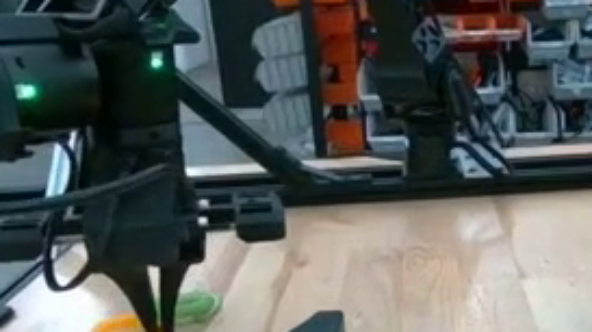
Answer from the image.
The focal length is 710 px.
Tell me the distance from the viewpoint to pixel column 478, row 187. roughly 73.0 centimeters
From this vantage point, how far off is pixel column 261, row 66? roughly 303.6 centimeters
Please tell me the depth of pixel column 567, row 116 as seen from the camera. roughly 234.2 centimeters
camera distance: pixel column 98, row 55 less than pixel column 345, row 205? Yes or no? yes
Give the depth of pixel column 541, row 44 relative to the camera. roughly 221.1 centimeters
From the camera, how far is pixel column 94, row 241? roughly 43.0 centimeters
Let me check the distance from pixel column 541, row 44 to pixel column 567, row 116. roughly 29.6 centimeters
